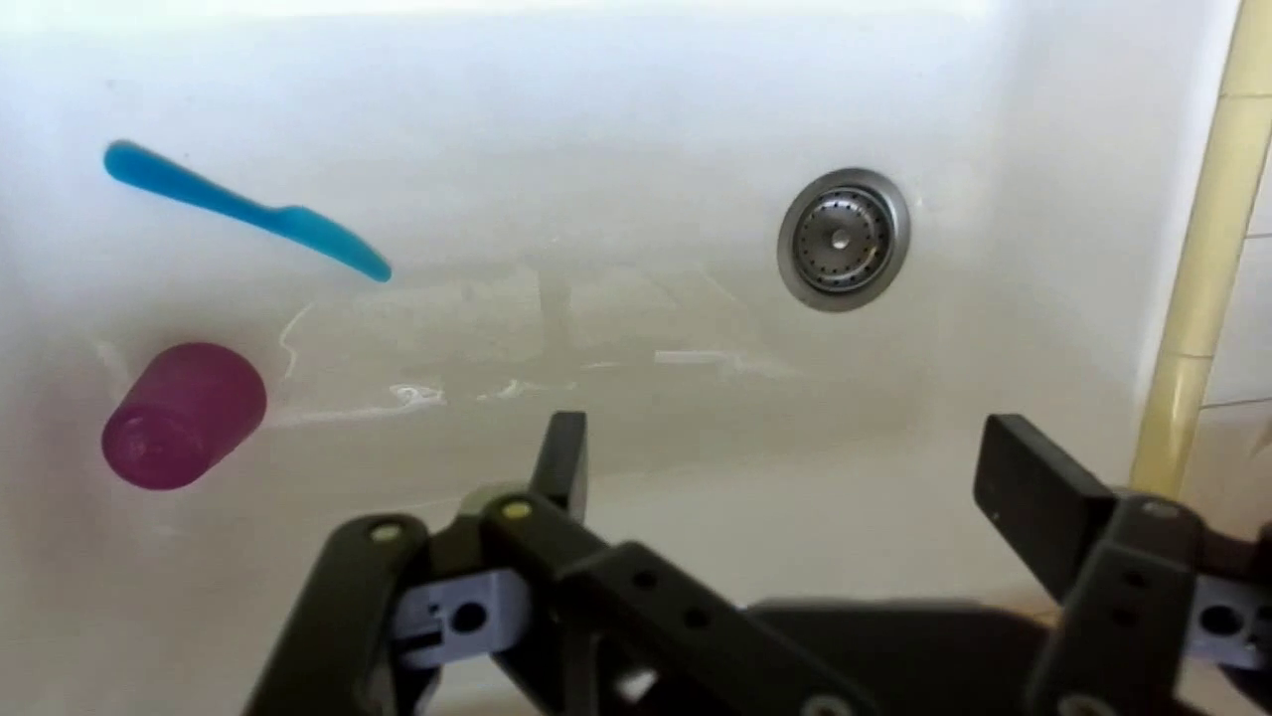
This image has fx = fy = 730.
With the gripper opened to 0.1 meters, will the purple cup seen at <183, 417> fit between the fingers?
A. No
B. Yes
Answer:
B
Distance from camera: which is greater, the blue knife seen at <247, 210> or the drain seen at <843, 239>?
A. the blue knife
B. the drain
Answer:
B
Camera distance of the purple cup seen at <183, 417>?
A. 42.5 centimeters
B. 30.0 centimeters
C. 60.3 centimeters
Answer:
A
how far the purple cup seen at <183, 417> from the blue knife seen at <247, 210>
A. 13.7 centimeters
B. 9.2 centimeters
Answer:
A
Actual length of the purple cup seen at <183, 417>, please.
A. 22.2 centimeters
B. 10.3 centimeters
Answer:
B
